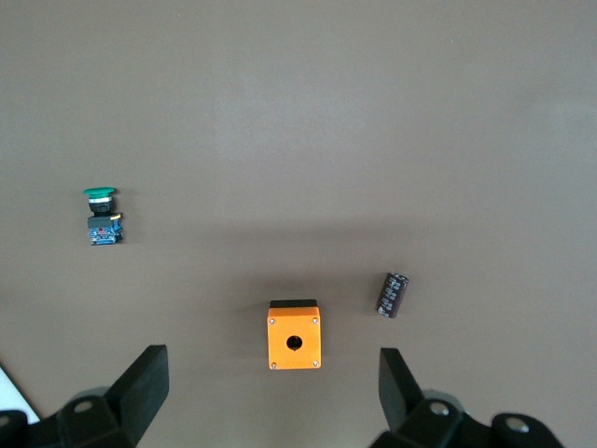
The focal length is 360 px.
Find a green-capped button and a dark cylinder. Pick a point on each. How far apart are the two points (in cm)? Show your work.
Green-capped button: pixel (104, 217), depth: about 49.4 cm
Dark cylinder: pixel (394, 294), depth: about 52.7 cm
Offset across the image: about 42.2 cm
Depth offset = 52.7 - 49.4 = 3.3 cm
Distance = sqrt(offset across the image^2 + depth offset^2) = sqrt(42.2^2 + 3.3^2) = 42.3 cm
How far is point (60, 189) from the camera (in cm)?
51.3
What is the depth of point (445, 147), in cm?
51.6
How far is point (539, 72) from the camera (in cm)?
50.1
